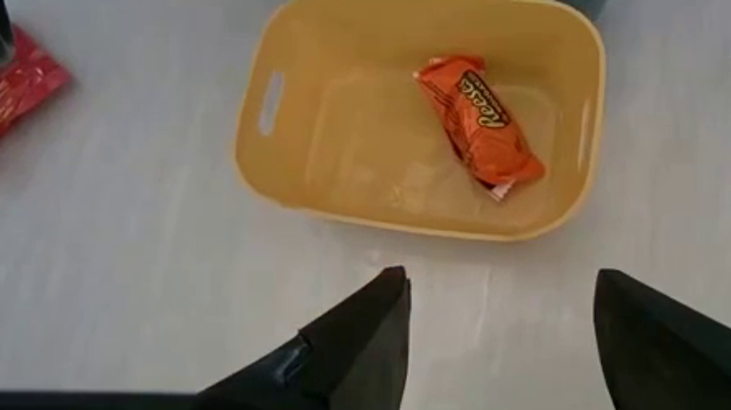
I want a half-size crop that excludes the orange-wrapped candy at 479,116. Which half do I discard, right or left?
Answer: Right.
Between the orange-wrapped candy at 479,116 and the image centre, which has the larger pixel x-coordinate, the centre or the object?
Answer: The object.
